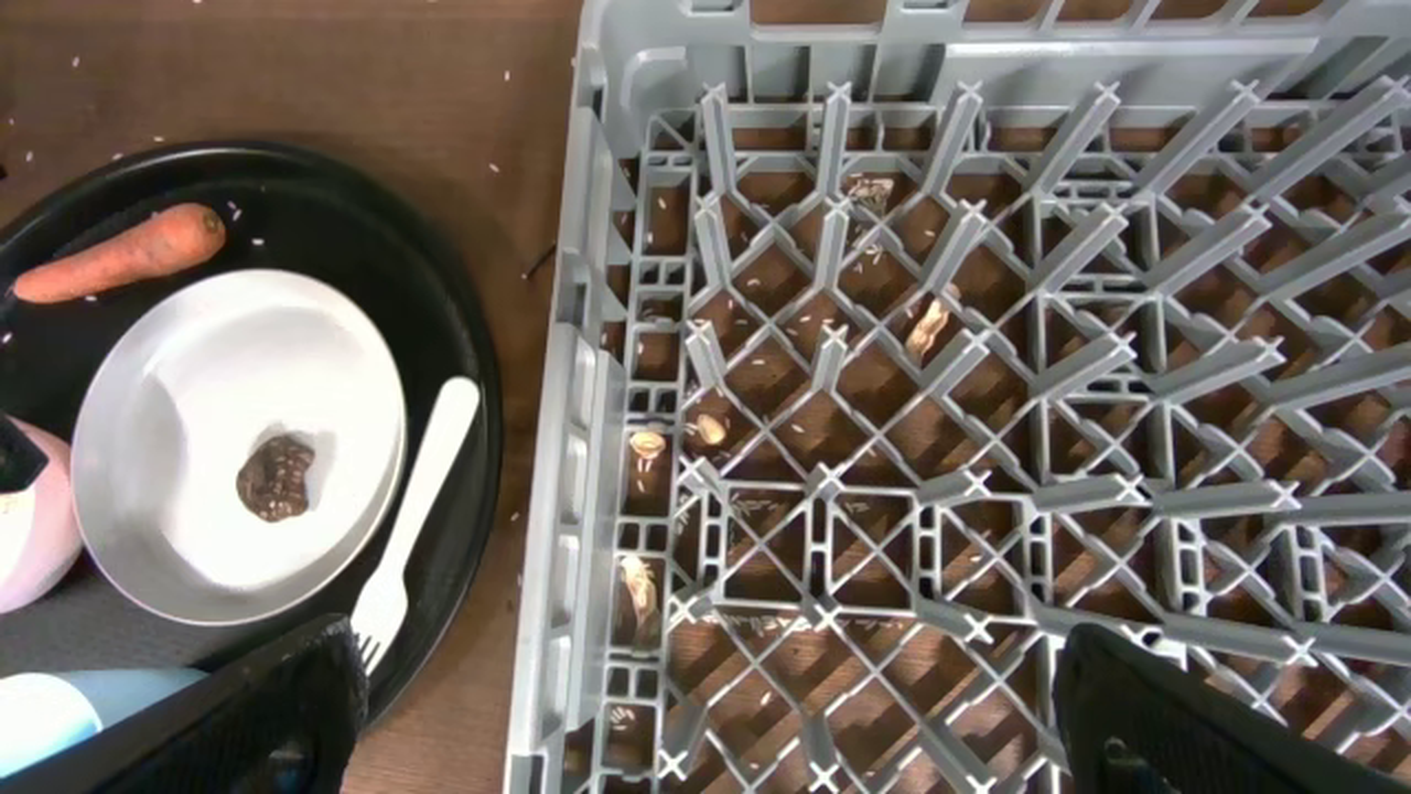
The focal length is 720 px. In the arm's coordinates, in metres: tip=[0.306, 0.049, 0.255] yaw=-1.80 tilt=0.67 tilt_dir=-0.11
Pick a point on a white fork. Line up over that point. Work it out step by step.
White fork: at (380, 614)
Where the gripper would land: (751, 592)
Gap right in the picture ≈ -0.185 m
Gap up in the picture ≈ -0.012 m
Picture right, in the arm's axes = (cos(yaw), sin(yaw)) = (cos(-1.80), sin(-1.80)) = (-0.227, -0.974)
Picture up, in the arm's axes = (-sin(yaw), cos(yaw)) = (0.974, -0.227)
Move = gap right · picture right + gap up · picture up = -0.185 · (-0.227, -0.974) + (-0.012) · (0.974, -0.227) = (0.030, 0.183) m
New position = tip + move = (0.306, 0.049) + (0.030, 0.183) = (0.336, 0.232) m
Distance to move = √(0.030² + 0.183²) = 0.185 m
Lined up already (within 0.02 m)? 0.185 ≥ 0.02, so no
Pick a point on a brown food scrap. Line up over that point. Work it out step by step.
Brown food scrap: at (272, 488)
Where the gripper would land: (751, 592)
Gap right in the picture ≈ -0.244 m
Gap up in the picture ≈ 0.049 m
Picture right, in the arm's axes = (cos(yaw), sin(yaw)) = (cos(-1.80), sin(-1.80)) = (-0.227, -0.974)
Picture up, in the arm's axes = (-sin(yaw), cos(yaw)) = (0.974, -0.227)
Move = gap right · picture right + gap up · picture up = -0.244 · (-0.227, -0.974) + 0.049 · (0.974, -0.227) = (0.103, 0.227) m
New position = tip + move = (0.306, 0.049) + (0.103, 0.227) = (0.409, 0.276) m
Distance to move = √(0.103² + 0.227²) = 0.249 m
Lined up already (within 0.02 m)? 0.249 ≥ 0.02, so no
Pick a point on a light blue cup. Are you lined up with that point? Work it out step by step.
Light blue cup: at (60, 706)
Where the gripper would land: (751, 592)
Gap right in the picture ≈ -0.292 m
Gap up in the picture ≈ -0.049 m
Picture right, in the arm's axes = (cos(yaw), sin(yaw)) = (cos(-1.80), sin(-1.80)) = (-0.227, -0.974)
Picture up, in the arm's axes = (-sin(yaw), cos(yaw)) = (0.974, -0.227)
Move = gap right · picture right + gap up · picture up = -0.292 · (-0.227, -0.974) + (-0.049) · (0.974, -0.227) = (0.019, 0.296) m
New position = tip + move = (0.306, 0.049) + (0.019, 0.296) = (0.325, 0.345) m
Distance to move = √(0.019² + 0.296²) = 0.297 m
Lined up (within 0.02 m)? 0.297 ≥ 0.02, so no
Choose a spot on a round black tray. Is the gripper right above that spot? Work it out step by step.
Round black tray: at (316, 223)
Where the gripper would land: (751, 592)
Gap right in the picture ≈ -0.250 m
Gap up in the picture ≈ 0.204 m
Picture right, in the arm's axes = (cos(yaw), sin(yaw)) = (cos(-1.80), sin(-1.80)) = (-0.227, -0.974)
Picture up, in the arm's axes = (-sin(yaw), cos(yaw)) = (0.974, -0.227)
Move = gap right · picture right + gap up · picture up = -0.250 · (-0.227, -0.974) + 0.204 · (0.974, -0.227) = (0.255, 0.197) m
New position = tip + move = (0.306, 0.049) + (0.255, 0.197) = (0.561, 0.246) m
Distance to move = √(0.255² + 0.197²) = 0.322 m
Lined up (within 0.02 m)? 0.322 ≥ 0.02, so no
